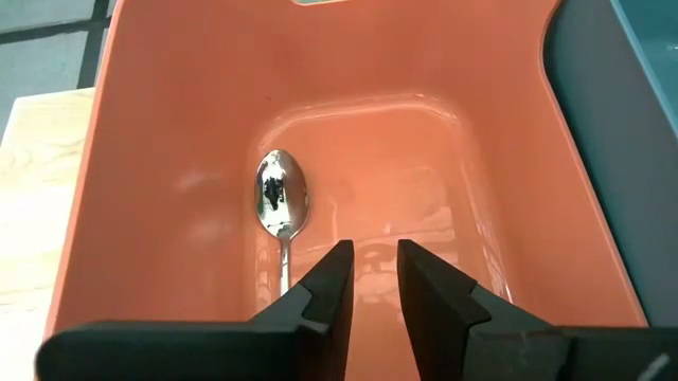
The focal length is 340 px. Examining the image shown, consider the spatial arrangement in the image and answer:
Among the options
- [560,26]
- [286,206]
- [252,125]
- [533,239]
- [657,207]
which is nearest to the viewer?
[657,207]

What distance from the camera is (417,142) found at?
0.230 meters

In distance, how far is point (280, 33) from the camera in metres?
0.191

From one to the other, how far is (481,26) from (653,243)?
0.126 metres

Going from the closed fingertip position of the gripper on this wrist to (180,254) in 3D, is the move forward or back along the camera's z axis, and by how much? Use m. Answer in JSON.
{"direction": "forward", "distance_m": 0.044}

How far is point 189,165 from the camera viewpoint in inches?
6.66

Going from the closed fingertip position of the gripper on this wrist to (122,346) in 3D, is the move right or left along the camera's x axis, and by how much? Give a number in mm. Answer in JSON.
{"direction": "left", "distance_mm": 33}

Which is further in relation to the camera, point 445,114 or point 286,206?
point 445,114

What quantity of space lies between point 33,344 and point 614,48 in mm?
332

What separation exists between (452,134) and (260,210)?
135mm

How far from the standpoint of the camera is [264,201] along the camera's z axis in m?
0.205

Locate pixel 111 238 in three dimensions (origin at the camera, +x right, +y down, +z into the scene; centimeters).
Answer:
(-7.9, 1.5, 11.7)

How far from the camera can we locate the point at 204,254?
17.2 cm

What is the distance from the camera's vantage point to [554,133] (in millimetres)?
150

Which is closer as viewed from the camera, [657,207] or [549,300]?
[657,207]

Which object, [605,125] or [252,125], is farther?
[252,125]

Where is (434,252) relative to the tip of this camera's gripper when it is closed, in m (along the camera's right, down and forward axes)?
(0.045, 0.015, 0.092)

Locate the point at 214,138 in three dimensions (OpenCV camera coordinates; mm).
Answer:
(-73, -32, 196)

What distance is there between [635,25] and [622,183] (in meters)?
0.187

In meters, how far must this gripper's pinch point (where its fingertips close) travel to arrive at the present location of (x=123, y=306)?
0.088

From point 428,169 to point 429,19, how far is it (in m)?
0.088

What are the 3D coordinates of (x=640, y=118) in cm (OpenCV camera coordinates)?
(9.8, -2.5, 11.2)

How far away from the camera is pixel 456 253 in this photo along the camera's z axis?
7.89 inches

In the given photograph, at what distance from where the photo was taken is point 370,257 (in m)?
0.205

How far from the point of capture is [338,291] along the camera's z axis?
0.069 m

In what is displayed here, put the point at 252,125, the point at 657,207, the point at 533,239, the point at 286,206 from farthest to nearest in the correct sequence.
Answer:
the point at 252,125, the point at 286,206, the point at 533,239, the point at 657,207

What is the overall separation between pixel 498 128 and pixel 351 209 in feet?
0.323
